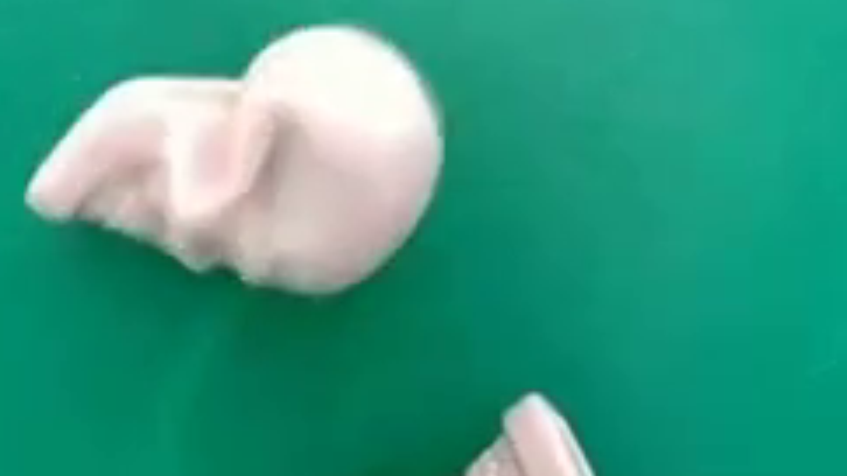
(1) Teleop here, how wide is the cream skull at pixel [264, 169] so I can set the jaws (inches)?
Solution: approx. 0.8 inches
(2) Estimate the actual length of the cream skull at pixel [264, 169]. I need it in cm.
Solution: approx. 3.2 centimeters
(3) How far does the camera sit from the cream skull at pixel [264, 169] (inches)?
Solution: approx. 4.0 inches
